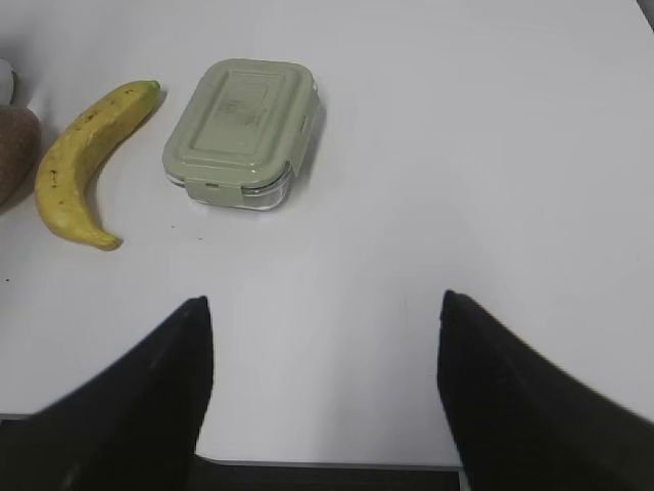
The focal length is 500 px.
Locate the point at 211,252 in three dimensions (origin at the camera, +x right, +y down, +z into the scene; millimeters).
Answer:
(-96, 21, 408)

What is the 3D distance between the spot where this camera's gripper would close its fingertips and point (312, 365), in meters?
0.238

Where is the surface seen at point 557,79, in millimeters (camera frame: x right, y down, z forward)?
(224, -145, 497)

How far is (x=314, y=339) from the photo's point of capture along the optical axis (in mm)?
359

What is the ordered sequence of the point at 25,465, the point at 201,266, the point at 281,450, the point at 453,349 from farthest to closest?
the point at 201,266, the point at 281,450, the point at 453,349, the point at 25,465

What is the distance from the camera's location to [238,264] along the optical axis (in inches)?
15.71

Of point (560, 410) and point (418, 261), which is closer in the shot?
point (560, 410)

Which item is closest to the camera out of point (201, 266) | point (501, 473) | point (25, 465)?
point (25, 465)

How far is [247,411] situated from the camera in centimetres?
33.3

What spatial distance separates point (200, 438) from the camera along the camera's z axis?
1.069ft

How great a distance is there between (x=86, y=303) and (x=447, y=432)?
279 mm

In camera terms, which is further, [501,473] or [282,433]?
[282,433]

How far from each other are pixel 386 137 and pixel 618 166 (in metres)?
0.198

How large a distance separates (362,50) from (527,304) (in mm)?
323

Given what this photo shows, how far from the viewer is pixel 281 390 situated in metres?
0.340

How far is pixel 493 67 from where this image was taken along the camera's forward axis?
0.514m

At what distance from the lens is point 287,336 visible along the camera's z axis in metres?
0.362

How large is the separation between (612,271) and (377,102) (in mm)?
255

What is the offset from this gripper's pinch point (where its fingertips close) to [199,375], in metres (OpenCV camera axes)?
(-0.027, 0.007, -0.012)

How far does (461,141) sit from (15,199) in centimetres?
40.4

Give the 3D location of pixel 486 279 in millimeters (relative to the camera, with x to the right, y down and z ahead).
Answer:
(118, 40, 376)

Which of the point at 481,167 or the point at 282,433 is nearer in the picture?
the point at 282,433

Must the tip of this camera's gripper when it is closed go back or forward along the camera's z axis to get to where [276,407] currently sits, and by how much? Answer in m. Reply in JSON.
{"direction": "forward", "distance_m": 0.213}

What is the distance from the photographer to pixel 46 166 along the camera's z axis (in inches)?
16.58

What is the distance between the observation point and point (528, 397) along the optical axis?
0.077m

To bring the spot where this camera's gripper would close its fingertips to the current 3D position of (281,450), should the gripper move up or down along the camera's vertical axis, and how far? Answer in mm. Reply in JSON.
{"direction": "down", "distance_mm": 116}

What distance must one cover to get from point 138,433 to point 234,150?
0.325 meters
